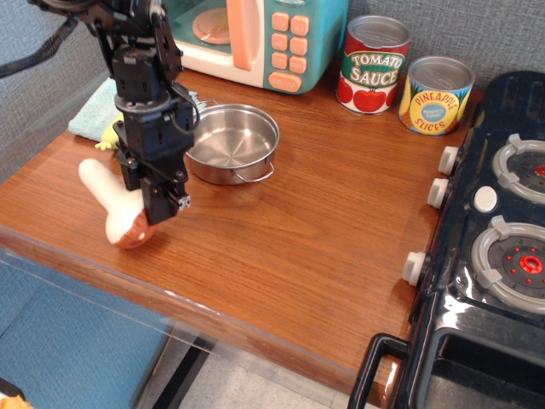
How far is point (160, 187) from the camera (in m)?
0.41
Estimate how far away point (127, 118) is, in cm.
39.1
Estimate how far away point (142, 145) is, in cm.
39.1
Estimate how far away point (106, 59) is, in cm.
36.2
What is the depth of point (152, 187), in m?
0.40
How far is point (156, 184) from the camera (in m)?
0.40
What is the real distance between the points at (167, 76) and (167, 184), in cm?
8.5
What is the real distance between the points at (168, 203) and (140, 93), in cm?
10.2
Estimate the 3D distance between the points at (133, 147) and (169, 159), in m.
0.03
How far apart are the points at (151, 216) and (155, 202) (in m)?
0.02
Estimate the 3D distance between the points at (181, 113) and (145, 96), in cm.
3.6
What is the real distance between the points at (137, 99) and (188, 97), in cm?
4.2
